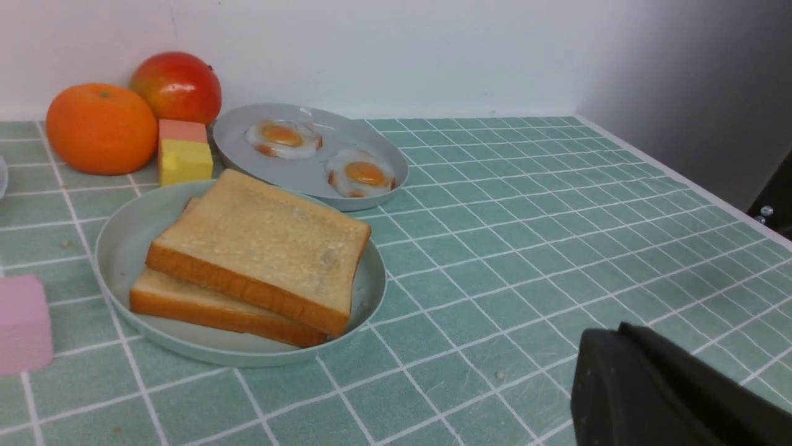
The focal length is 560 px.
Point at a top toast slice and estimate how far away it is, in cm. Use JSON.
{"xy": [260, 245], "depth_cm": 34.8}
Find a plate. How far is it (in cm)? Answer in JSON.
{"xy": [229, 349], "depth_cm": 32.9}
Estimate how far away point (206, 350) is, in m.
0.304
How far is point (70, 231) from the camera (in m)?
0.378
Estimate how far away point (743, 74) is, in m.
1.281
